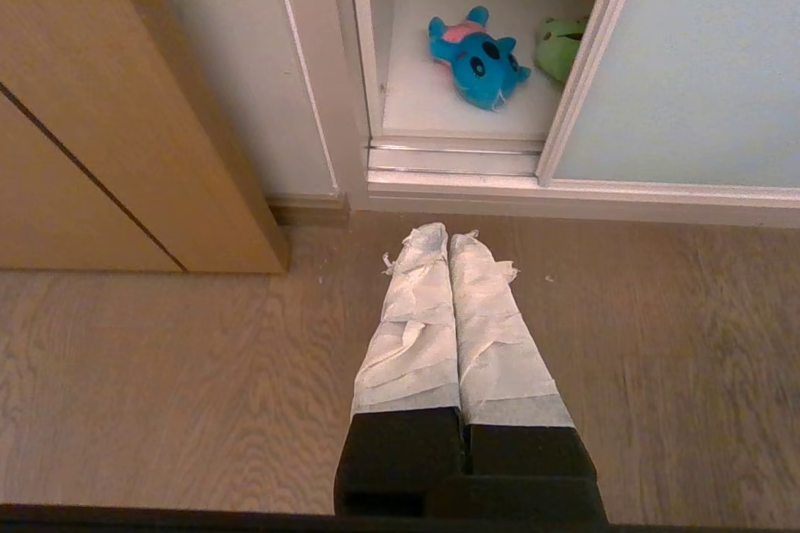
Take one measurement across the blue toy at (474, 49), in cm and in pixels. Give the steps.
True size: about 15.0 cm
Opposite edges: (456, 24), (509, 96)
Size in the image = sqrt((509 - 456)^2 + (96 - 24)^2) = 89 px
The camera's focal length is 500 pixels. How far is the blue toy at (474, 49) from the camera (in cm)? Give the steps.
Depth = focal length * true size / size in the image = 500 * 15.0 / 89 = 84.3 cm
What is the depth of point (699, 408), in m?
0.702
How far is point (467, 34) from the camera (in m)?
0.803
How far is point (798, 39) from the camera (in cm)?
52.7
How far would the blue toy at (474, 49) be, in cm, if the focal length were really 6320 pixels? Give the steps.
Depth = focal length * true size / size in the image = 6320 * 15.0 / 89 = 1065.2 cm
